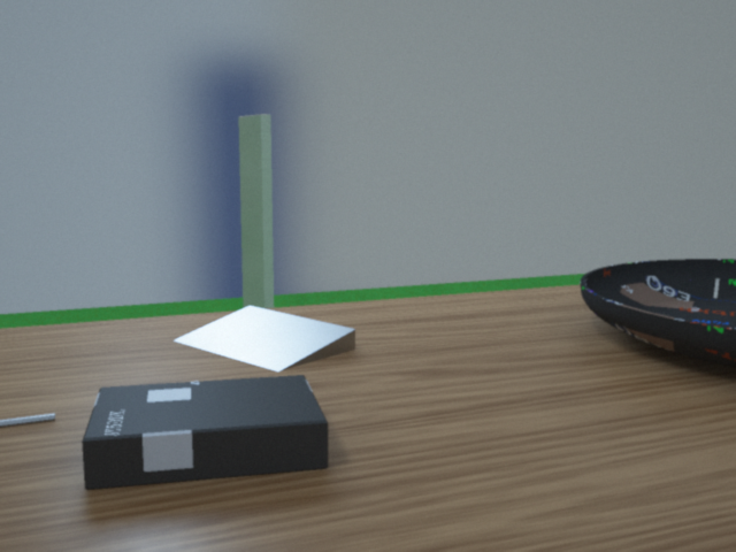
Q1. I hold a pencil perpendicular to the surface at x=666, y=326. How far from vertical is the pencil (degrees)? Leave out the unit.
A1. 81

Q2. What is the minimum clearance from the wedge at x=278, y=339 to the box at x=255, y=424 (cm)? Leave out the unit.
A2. 6

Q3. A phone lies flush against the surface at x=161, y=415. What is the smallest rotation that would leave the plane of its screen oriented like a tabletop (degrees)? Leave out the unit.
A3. 0

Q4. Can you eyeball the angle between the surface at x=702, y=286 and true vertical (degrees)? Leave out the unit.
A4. 60

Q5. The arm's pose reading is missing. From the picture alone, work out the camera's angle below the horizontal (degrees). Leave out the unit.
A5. 10

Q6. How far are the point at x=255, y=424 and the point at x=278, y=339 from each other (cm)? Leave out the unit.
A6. 16

